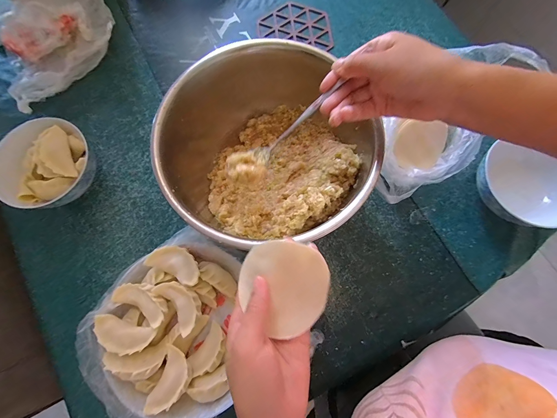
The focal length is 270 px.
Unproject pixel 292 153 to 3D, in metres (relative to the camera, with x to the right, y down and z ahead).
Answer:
(0.021, -0.079, 0.390)

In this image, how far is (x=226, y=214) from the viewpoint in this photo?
0.34 m

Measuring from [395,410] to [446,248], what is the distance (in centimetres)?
22.3

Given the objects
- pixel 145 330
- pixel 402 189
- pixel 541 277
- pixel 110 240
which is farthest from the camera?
pixel 541 277

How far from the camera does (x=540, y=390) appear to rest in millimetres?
192

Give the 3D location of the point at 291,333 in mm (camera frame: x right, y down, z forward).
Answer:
(11, 104, 227)

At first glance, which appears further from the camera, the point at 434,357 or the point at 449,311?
the point at 449,311

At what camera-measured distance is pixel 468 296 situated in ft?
1.17

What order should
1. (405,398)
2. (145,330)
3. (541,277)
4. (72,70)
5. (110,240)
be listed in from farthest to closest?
(541,277)
(72,70)
(110,240)
(145,330)
(405,398)

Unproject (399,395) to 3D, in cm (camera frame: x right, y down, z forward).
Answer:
(11.1, 17.1, 24.9)

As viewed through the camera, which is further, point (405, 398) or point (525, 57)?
point (525, 57)

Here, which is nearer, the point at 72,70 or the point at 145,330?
the point at 145,330

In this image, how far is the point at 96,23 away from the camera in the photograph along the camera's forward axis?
0.47 metres

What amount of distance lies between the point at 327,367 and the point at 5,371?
41.0 cm

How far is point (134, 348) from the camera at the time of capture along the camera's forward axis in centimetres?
30.1

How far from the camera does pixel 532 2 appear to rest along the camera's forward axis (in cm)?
102.1

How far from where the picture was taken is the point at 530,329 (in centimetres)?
95.2

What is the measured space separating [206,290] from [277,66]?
30.5 cm

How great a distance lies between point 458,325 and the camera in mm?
497

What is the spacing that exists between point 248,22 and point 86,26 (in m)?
0.27

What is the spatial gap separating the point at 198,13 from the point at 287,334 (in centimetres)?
53.4

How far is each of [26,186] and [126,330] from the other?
0.805ft

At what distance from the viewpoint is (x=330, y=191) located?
31.5 centimetres
